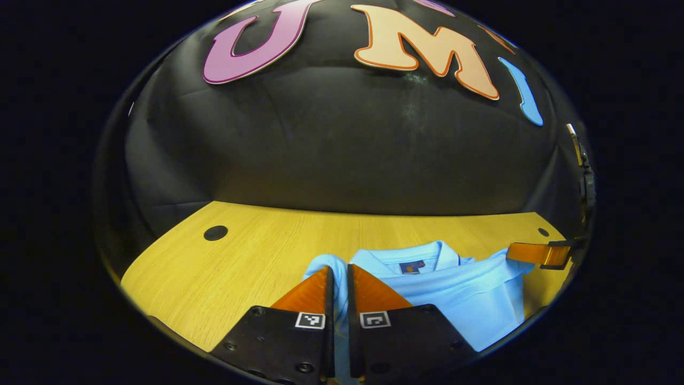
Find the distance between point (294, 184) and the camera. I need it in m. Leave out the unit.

0.313

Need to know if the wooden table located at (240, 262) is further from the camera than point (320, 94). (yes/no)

no

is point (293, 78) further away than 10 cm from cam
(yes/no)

yes

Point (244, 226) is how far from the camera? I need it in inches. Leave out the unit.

11.0

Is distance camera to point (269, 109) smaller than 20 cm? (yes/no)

no

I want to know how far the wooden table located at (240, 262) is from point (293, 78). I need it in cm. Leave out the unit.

34.4

